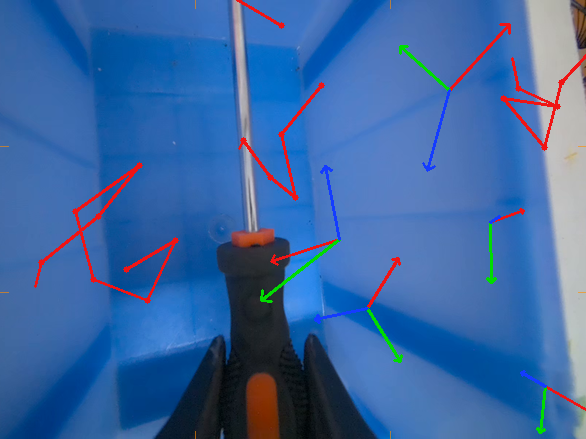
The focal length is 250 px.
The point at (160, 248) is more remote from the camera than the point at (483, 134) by 2 in.
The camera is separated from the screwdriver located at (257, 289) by 3 in.
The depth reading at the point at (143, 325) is 5 in.
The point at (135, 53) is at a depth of 5 in.
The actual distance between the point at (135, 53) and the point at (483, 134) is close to 7 in.
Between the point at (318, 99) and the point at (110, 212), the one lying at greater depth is the point at (318, 99).
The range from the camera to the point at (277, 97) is 6 in.
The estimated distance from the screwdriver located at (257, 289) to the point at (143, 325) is 4 in.
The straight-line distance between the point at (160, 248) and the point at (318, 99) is 5 in.
